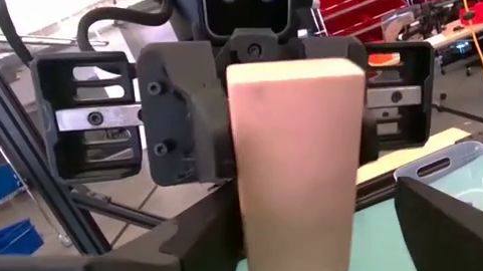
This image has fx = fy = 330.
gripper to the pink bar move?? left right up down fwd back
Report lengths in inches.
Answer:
left by 0.4 inches; up by 0.6 inches; back by 0.8 inches
